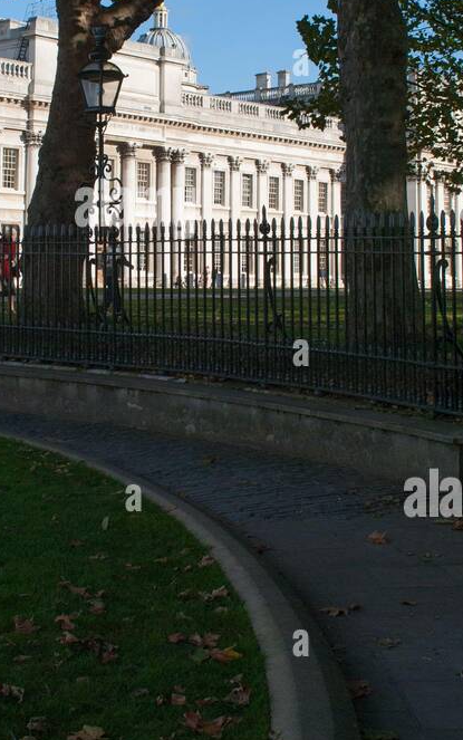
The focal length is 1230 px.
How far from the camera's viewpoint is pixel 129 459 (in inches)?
456

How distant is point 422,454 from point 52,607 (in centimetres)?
449

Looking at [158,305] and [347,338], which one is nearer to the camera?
[347,338]

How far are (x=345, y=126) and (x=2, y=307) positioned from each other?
556 centimetres

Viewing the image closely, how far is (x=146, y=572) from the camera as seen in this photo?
702 centimetres

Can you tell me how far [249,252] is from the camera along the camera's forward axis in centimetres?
1327

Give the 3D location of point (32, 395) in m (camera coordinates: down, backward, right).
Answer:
(0.31, -14.92, -2.41)

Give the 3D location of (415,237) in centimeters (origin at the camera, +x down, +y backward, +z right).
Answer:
(-119, -1105, 163)

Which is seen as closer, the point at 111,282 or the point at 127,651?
the point at 127,651

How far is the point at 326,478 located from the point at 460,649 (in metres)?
4.61

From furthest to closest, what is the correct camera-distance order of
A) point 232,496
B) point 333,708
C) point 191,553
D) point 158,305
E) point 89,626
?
point 158,305 > point 232,496 > point 191,553 > point 89,626 > point 333,708

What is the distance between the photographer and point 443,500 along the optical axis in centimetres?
938

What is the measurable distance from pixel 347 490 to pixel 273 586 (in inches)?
139

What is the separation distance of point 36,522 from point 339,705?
12.2ft

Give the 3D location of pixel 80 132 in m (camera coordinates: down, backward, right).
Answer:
(-3.53, -18.00, -2.23)

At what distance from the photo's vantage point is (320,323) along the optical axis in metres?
12.6

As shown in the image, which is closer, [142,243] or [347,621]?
[347,621]

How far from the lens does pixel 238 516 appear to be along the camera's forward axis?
9017mm

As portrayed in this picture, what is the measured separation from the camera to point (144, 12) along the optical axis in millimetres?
17947

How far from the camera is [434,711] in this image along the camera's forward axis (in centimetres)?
513

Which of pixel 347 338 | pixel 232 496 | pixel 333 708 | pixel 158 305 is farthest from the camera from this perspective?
pixel 158 305

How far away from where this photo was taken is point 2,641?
5.60m

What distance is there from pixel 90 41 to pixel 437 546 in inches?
463
